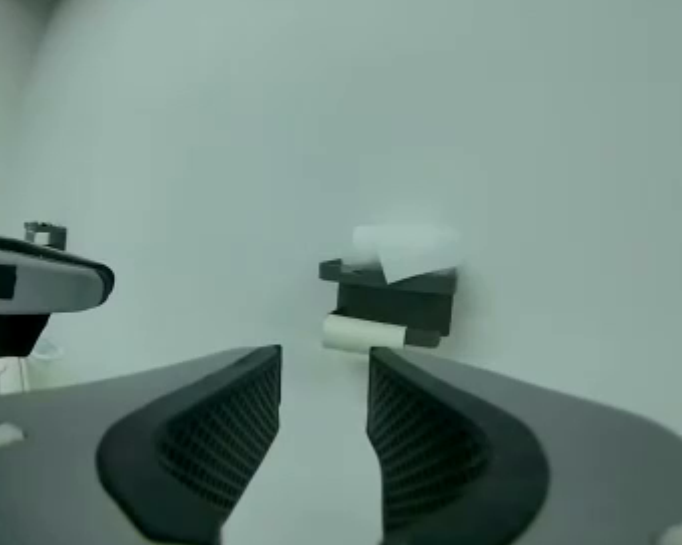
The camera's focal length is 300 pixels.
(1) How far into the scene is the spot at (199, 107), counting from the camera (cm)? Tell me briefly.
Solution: I'd say 53.5 cm.
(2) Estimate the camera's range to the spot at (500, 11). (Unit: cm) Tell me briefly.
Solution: About 32.5 cm.
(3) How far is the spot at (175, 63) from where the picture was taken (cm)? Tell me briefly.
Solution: Roughly 56.2 cm.
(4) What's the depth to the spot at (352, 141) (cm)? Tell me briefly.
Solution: The spot at (352, 141) sits about 42.8 cm away.
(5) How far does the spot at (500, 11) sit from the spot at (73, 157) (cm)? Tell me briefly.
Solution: 123.3 cm
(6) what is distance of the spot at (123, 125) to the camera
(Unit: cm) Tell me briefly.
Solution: 64.2 cm, roughly.
